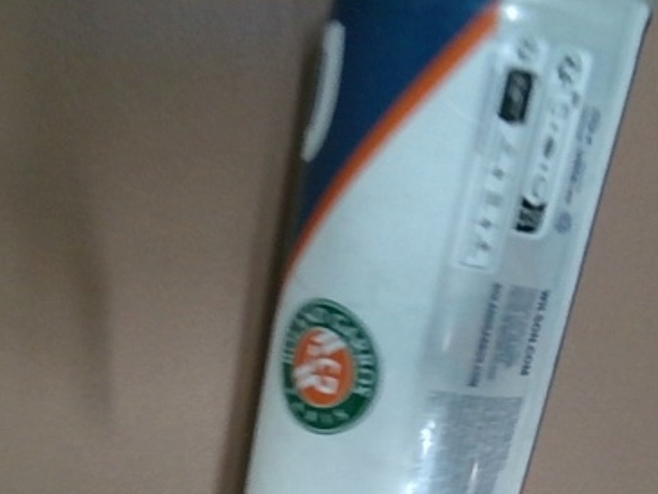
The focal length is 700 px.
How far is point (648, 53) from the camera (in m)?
0.204
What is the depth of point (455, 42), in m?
0.133
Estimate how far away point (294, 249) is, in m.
0.164
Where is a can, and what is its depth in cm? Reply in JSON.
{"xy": [482, 38], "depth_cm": 13.2}
